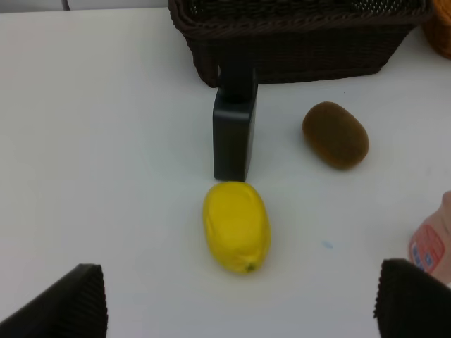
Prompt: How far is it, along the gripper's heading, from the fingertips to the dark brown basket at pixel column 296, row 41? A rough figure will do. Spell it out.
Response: three hundred eighty-seven millimetres

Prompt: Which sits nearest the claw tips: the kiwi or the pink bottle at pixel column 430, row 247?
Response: the pink bottle

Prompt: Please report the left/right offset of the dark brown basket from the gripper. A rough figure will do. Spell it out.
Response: seventy-two millimetres to the right

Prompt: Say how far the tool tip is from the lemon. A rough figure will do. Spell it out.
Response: two hundred forty millimetres

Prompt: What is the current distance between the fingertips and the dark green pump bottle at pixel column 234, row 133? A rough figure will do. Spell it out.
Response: two hundred fifty-two millimetres

